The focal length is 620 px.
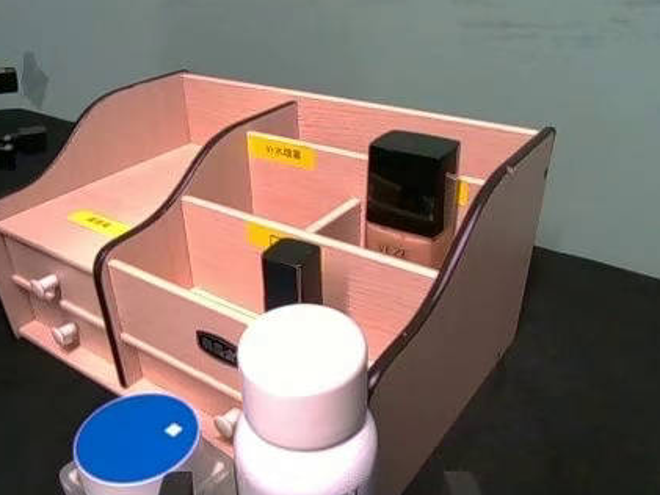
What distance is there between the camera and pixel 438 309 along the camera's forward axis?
0.258 m

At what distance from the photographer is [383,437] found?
24.6cm

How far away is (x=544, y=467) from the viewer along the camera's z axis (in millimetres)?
307

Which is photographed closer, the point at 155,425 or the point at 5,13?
the point at 155,425

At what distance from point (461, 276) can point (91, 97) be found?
26.43 inches

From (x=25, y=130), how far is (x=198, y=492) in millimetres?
296

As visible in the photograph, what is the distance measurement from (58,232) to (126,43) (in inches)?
16.86

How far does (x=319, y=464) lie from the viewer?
0.537ft

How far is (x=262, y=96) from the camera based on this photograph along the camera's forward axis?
0.431 metres

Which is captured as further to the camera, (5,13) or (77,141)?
(5,13)

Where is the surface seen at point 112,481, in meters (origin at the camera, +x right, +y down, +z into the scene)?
(-0.085, 0.092, 0.230)

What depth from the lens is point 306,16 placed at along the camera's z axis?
1.854 feet

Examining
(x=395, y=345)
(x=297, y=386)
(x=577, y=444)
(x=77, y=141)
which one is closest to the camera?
(x=297, y=386)

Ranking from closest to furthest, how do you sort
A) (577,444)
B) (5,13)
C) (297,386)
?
(297,386) → (577,444) → (5,13)

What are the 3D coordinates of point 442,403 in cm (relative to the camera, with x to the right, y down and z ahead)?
(5.5, 7.7, 30.4)

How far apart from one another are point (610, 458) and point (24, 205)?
1.210ft

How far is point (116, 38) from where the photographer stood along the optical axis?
721 millimetres

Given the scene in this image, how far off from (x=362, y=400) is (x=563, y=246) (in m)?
0.394

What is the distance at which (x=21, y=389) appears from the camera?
0.355 m

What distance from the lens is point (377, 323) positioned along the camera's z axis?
0.299 m

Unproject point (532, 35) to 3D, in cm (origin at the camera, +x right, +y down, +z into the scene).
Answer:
(14.4, -15.2, 46.5)

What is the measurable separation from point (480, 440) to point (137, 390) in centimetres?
19.4

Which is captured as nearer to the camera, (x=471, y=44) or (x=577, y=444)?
(x=577, y=444)
